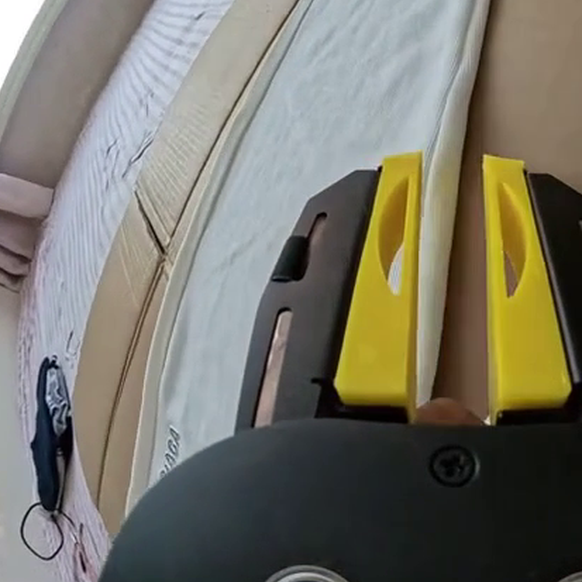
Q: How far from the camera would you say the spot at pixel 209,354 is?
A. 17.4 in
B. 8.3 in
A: A. 17.4 in
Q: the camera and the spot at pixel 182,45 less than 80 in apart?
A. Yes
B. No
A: A. Yes
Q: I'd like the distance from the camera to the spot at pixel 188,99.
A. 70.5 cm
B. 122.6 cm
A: A. 70.5 cm
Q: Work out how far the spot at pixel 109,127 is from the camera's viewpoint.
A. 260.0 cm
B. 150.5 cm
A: B. 150.5 cm
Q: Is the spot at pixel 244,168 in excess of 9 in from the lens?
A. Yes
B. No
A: A. Yes
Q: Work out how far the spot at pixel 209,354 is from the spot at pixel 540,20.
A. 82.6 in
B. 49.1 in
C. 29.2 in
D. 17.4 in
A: D. 17.4 in
